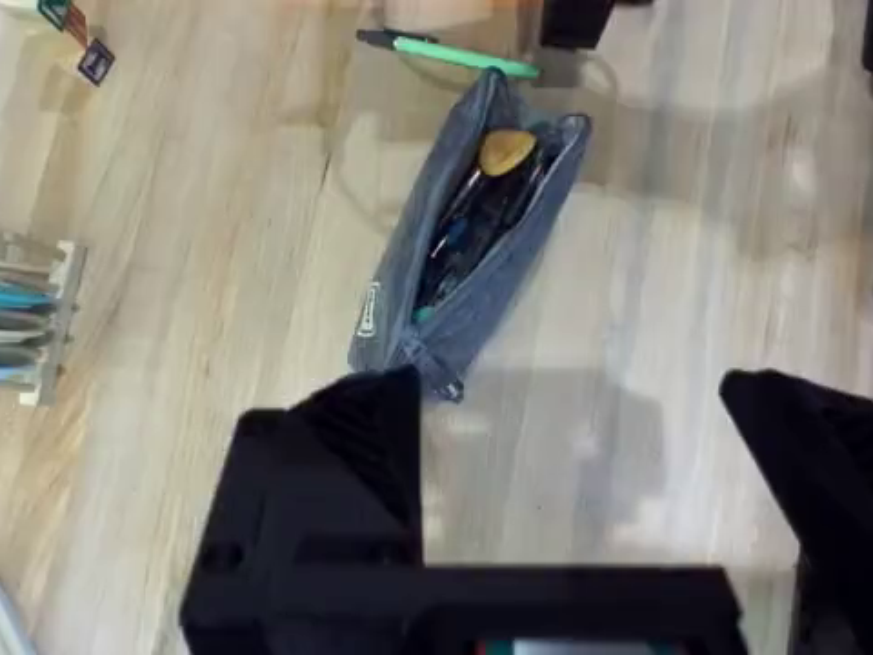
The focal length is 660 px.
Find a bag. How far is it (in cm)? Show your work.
Pixel: (437, 342)
Opposite edges: (405, 209), (527, 270)
Span in the image = √((527 − 405)² + (270 − 209)²) = 136 px
True span ≈ 8.7 cm
Distance from the camera = focal length × true span / span in the image = 660 × 8.7 / 136 = 42.2 cm
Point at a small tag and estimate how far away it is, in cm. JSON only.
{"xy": [364, 330], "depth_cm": 45.1}
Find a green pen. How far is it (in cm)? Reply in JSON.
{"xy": [393, 39], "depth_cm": 51.6}
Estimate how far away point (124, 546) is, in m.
0.485
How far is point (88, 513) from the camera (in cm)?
49.0
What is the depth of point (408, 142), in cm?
51.1
